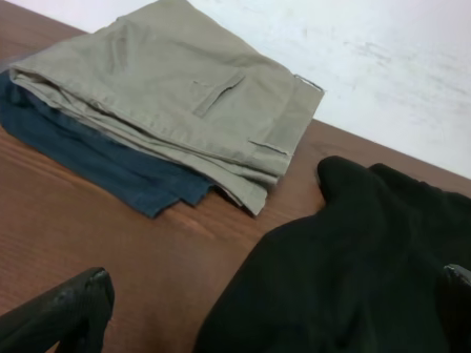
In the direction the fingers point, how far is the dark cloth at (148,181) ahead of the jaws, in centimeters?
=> 20.8 centimeters
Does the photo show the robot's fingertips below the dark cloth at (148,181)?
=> yes
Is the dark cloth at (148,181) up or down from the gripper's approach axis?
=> down
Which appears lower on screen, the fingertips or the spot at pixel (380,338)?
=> the spot at pixel (380,338)
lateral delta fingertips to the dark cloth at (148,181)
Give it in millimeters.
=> 118 millimeters left
